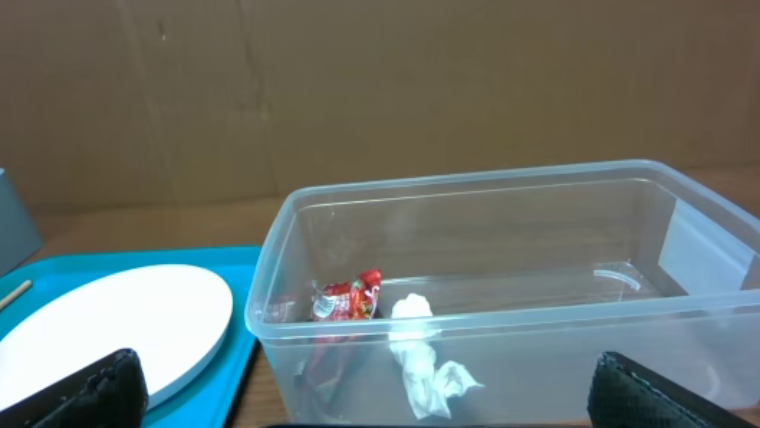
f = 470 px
To aim the arm at the tissue, jog it 4.1 centimeters right and 14.3 centimeters down.
Measured left/right from the fingertips, the plate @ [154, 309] sits 19.5 centimeters left.
